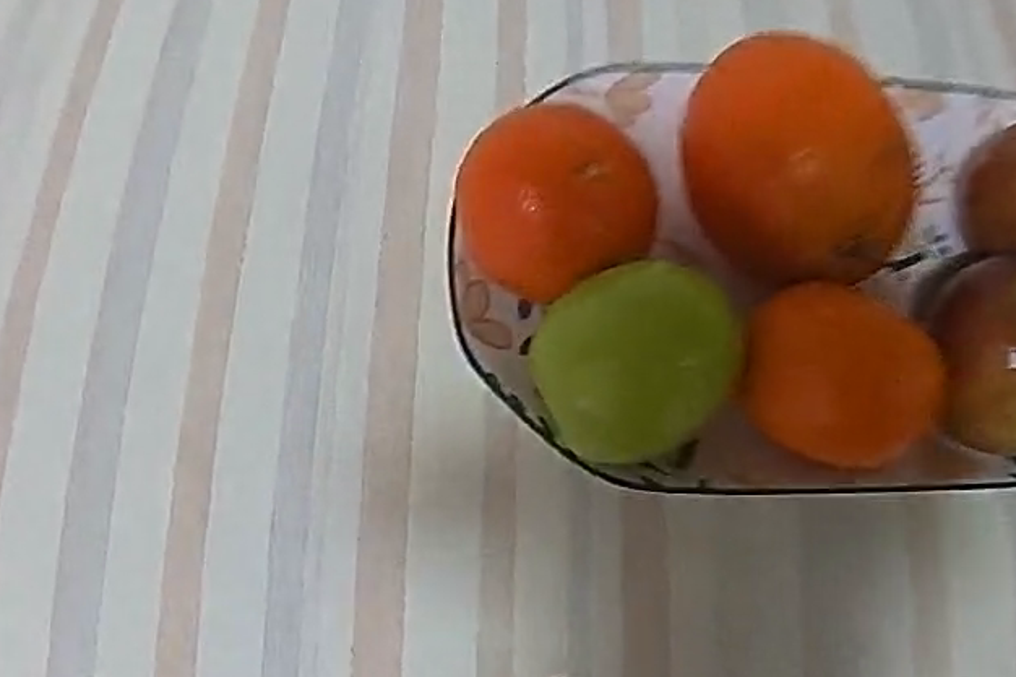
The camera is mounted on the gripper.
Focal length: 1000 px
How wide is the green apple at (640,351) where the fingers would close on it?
0.057 m.
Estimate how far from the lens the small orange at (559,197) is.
0.282 m.
